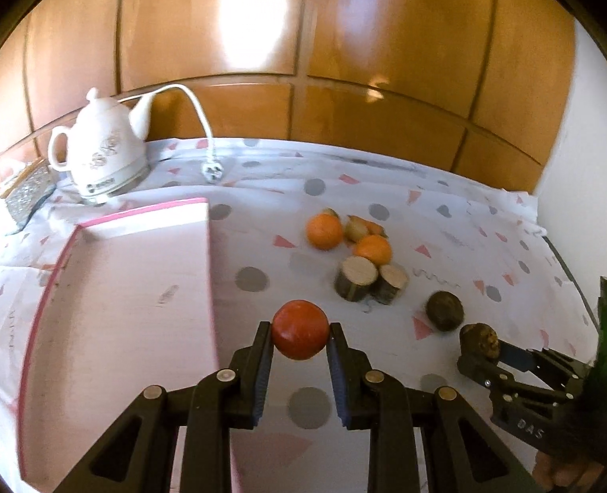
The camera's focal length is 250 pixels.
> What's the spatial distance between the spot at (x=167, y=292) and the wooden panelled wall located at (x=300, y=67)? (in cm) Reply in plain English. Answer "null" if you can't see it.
About 42.3 cm apart.
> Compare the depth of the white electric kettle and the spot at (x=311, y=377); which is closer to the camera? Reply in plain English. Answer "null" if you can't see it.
Closer: the spot at (x=311, y=377)
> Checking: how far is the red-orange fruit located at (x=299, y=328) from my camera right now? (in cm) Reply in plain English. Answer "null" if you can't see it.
Looks like 10.8 cm.
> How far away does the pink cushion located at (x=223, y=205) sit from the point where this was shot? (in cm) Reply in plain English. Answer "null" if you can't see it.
null
